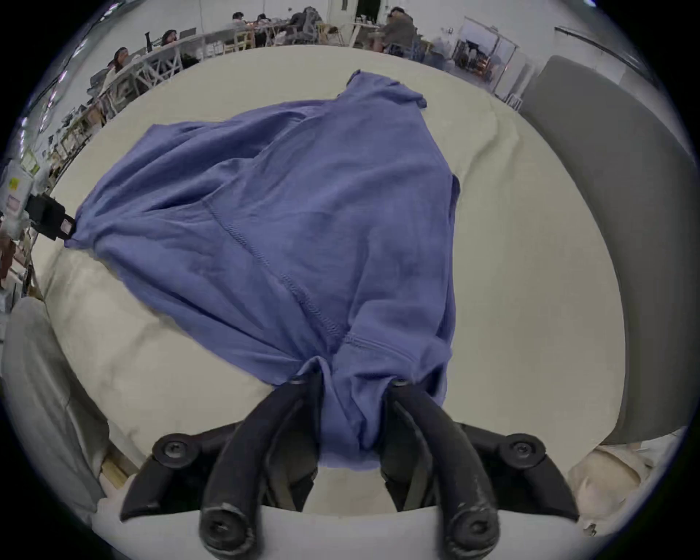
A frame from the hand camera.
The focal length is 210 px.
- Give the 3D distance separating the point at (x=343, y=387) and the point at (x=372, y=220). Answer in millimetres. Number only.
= 88
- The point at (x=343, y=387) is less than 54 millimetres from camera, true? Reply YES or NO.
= NO
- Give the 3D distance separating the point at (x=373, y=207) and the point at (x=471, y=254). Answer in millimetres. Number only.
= 97
